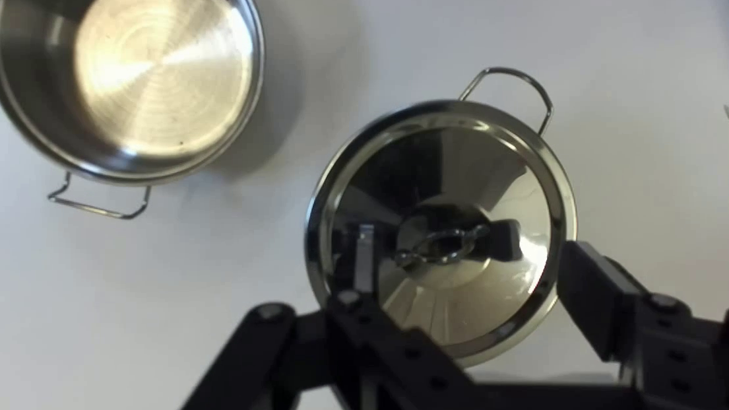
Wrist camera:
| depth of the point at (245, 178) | 0.23 m. |
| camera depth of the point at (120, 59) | 0.21 m. |
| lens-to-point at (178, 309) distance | 0.24 m. |
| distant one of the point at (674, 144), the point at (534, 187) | The point at (674, 144). |
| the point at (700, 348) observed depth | 0.10 m. |
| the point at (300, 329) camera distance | 0.11 m. |
